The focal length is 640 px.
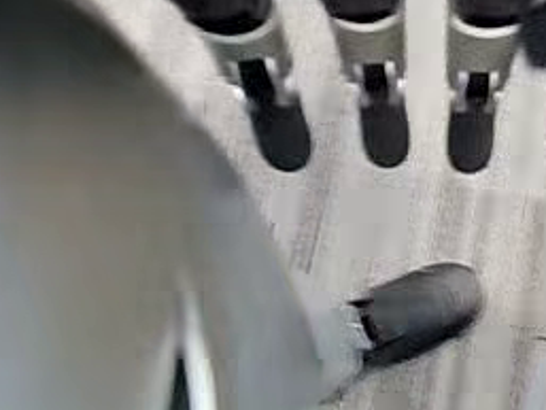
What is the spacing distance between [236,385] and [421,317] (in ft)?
1.21

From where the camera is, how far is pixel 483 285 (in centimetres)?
51.9

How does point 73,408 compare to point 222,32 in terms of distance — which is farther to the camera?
point 222,32

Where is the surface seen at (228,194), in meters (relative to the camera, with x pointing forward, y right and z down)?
(0.156, -0.010, -0.002)

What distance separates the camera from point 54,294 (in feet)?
0.30

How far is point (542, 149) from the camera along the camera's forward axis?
524 millimetres

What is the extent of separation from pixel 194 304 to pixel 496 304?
0.44 m

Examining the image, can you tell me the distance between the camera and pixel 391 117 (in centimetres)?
18.6

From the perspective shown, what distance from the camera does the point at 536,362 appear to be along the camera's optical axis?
495 mm

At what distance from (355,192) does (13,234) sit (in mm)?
489

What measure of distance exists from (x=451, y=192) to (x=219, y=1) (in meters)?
0.45

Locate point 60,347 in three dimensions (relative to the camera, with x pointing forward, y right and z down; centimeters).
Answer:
(9.1, -2.6, 1.8)

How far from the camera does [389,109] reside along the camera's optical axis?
0.599 feet

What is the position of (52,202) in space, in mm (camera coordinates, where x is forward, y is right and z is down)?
(93, -28, 0)

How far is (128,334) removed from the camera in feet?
0.35

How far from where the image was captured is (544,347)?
0.49 meters

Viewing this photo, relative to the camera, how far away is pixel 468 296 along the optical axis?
50.2 cm

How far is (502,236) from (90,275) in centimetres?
47.7

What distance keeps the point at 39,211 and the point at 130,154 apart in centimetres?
2.2
